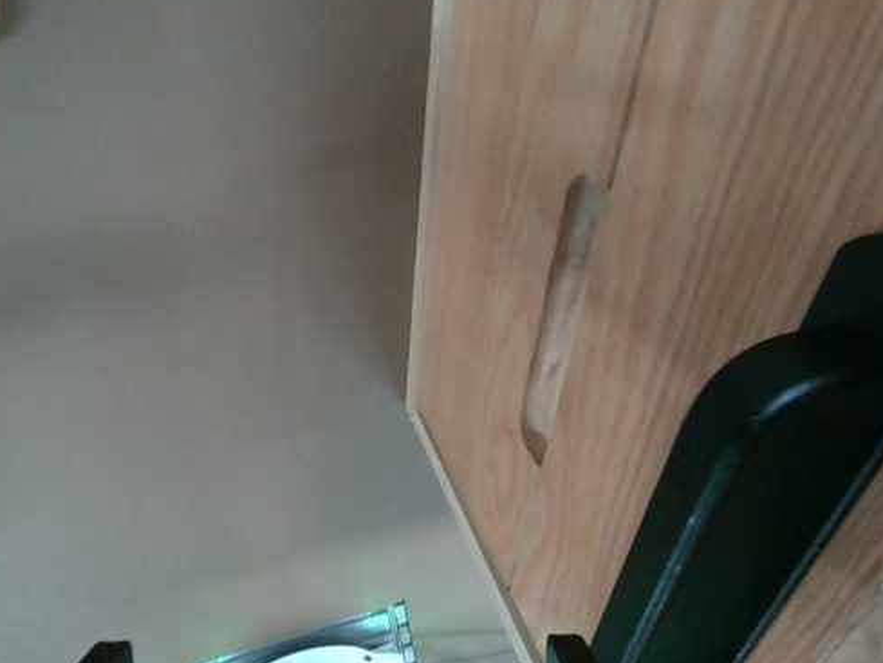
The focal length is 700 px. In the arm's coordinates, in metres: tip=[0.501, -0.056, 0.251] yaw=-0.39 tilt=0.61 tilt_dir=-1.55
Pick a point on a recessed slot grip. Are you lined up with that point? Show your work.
Recessed slot grip: at (566, 309)
Where the gripper would land, going straight down: (220, 177)
Gap right in the image ≈ 0.108 m
Gap up in the image ≈ 0.000 m
Image right, in the arm's axes = (cos(yaw), sin(yaw)) = (cos(-0.39), sin(-0.39)) = (0.925, -0.380)
Image up, in the arm's axes = (-sin(yaw), cos(yaw)) = (0.380, 0.925)
Move = gap right × image right + gap up × image up = 0.108 × (0.925, -0.380) + 0.000 × (0.380, 0.925) = (0.100, -0.041) m
Target = tip + move = (0.501, -0.056) + (0.100, -0.041) = (0.601, -0.097) m
Length of the move = √(0.100² + (-0.041)²) = 0.108 m
Lined up (within 0.02 m)? 0.108 ≥ 0.02, so no
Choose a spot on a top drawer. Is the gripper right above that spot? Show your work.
Top drawer: at (833, 109)
Where the gripper would land, going straight down: (220, 177)
Gap right in the image ≈ 0.113 m
Gap up in the image ≈ 0.097 m
Image right, in the arm's axes = (cos(yaw), sin(yaw)) = (cos(-0.39), sin(-0.39)) = (0.925, -0.380)
Image up, in the arm's axes = (-sin(yaw), cos(yaw)) = (0.380, 0.925)
Move = gap right × image right + gap up × image up = 0.113 × (0.925, -0.380) + 0.097 × (0.380, 0.925) = (0.141, 0.047) m
Target = tip + move = (0.501, -0.056) + (0.141, 0.047) = (0.642, -0.009) m
Length of the move = √(0.141² + 0.047²) = 0.149 m
Lined up (within 0.02 m)? 0.149 ≥ 0.02, so no
